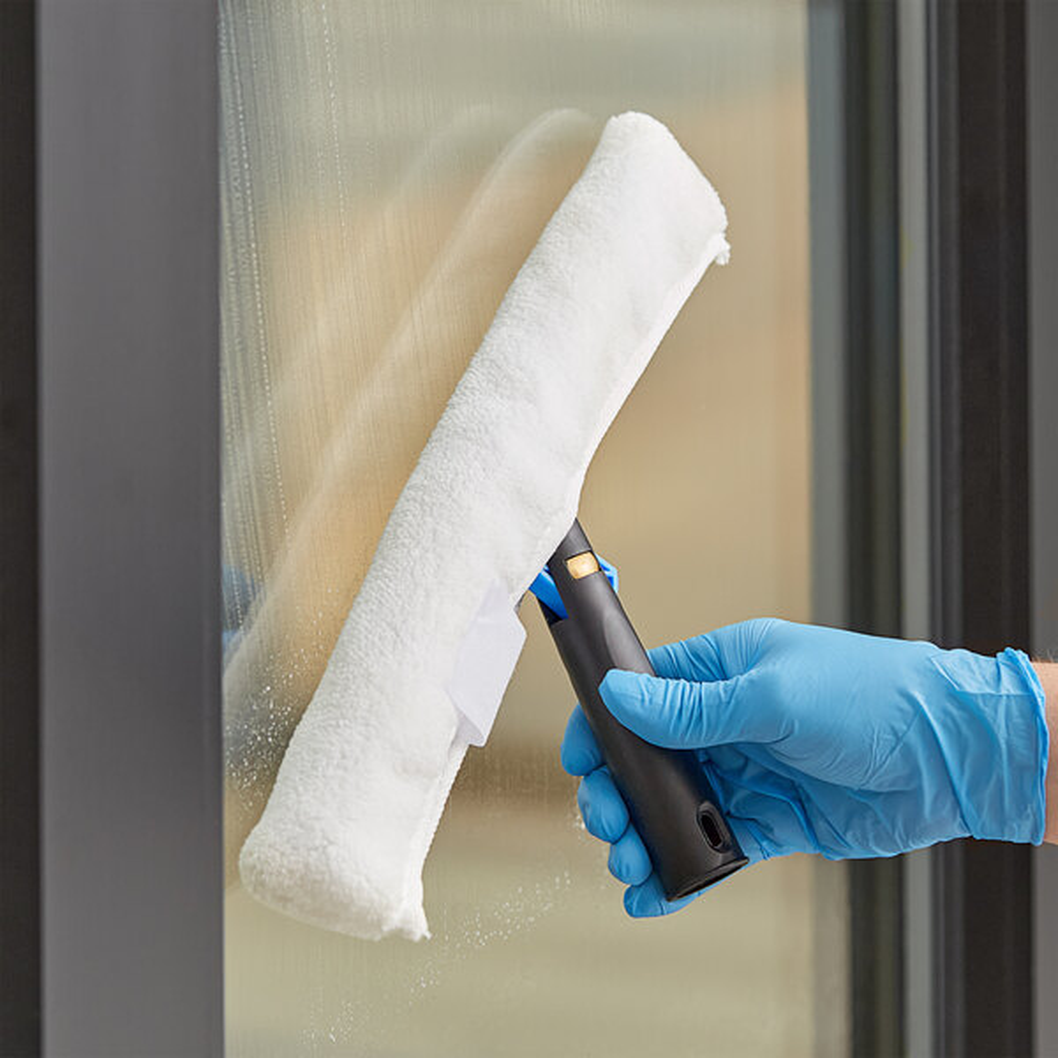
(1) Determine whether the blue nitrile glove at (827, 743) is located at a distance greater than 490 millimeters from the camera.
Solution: Yep.
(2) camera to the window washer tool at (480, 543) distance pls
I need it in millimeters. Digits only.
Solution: 581
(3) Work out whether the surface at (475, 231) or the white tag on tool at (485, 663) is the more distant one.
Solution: surface at (475, 231)
